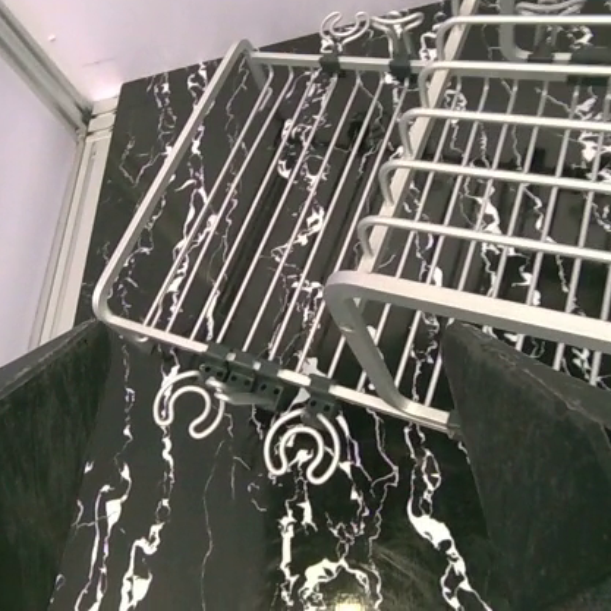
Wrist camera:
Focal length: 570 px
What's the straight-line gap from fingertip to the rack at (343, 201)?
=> 15.5 in
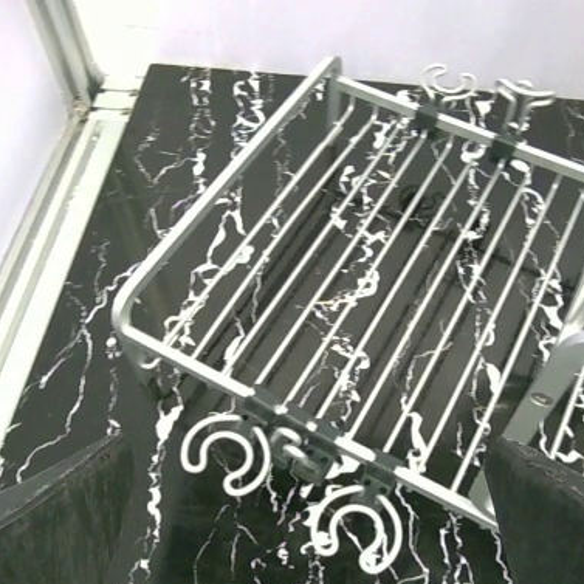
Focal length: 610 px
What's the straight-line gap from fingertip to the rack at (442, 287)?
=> 14.6 in
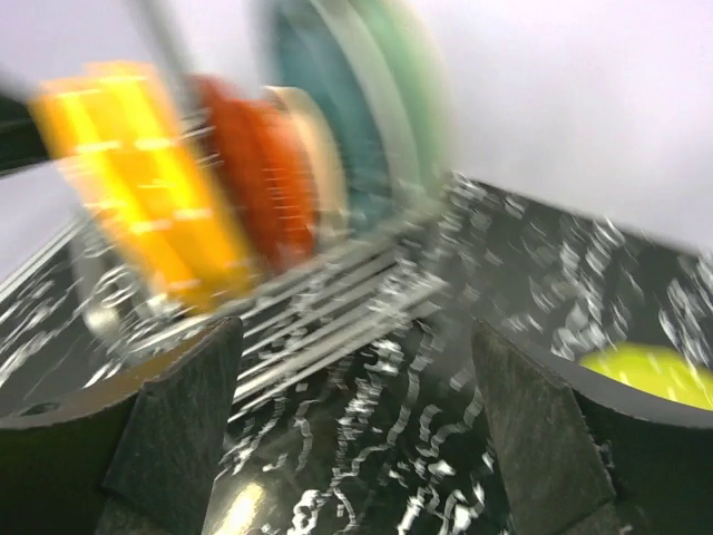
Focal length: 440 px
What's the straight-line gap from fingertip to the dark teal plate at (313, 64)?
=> 9.8 in
